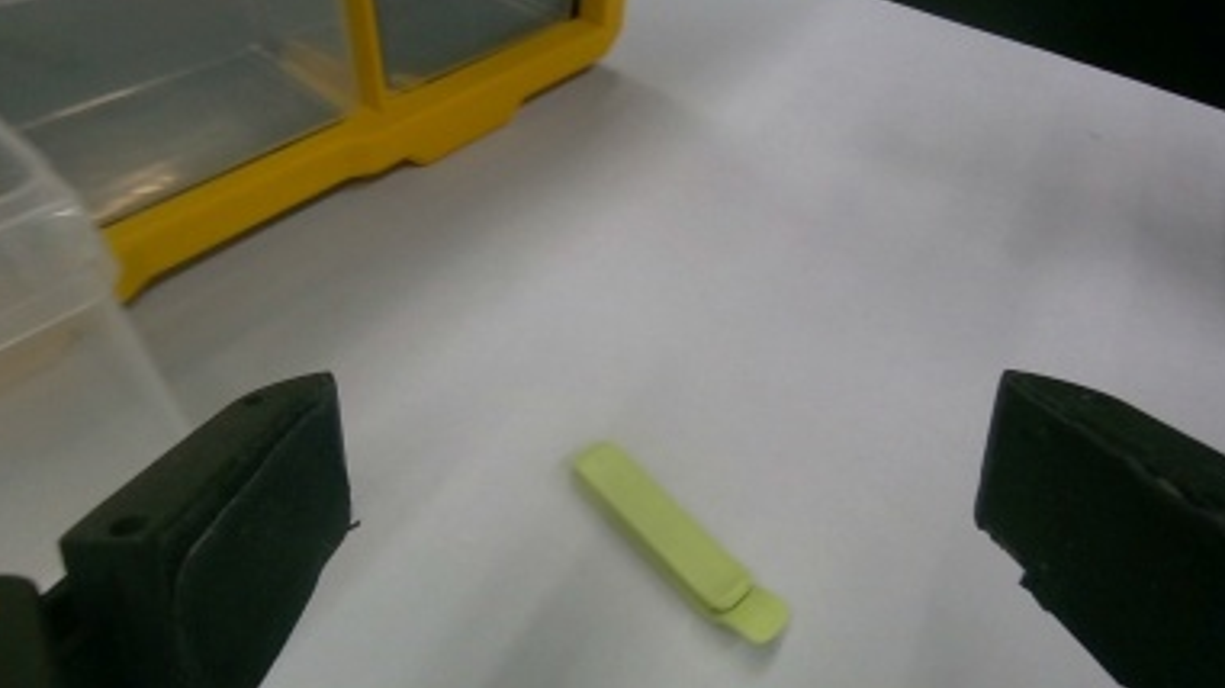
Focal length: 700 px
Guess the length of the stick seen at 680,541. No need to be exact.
7 cm
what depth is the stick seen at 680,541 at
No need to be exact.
17 cm
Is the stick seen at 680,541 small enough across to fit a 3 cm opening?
yes
